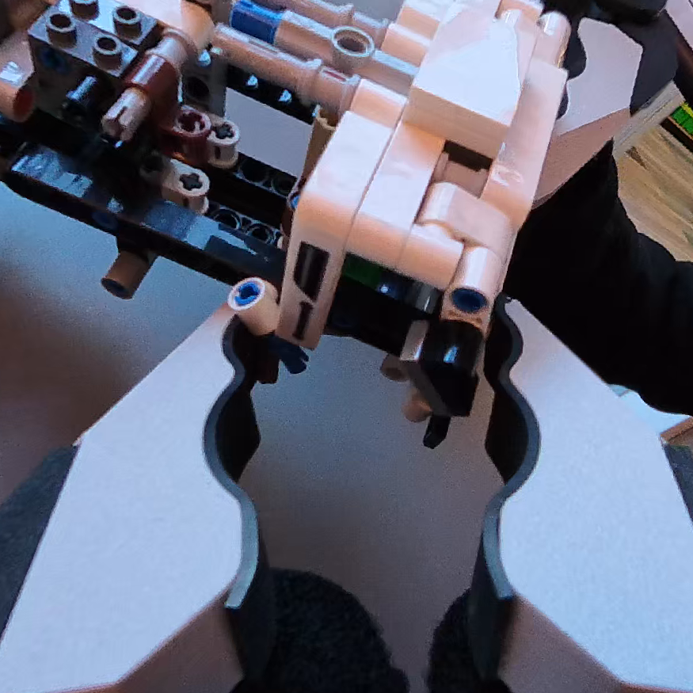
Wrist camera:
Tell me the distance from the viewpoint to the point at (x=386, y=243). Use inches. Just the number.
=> 3.7
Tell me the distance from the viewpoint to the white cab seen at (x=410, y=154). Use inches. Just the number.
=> 3.9
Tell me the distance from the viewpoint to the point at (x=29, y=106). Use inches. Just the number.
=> 4.9
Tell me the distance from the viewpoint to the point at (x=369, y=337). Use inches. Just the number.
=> 4.9
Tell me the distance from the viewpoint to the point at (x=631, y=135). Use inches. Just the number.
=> 88.6
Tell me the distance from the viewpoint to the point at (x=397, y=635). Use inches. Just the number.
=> 7.0
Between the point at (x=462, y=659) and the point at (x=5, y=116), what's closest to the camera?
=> point at (x=5, y=116)
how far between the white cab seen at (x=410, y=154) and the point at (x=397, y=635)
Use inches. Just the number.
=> 5.4
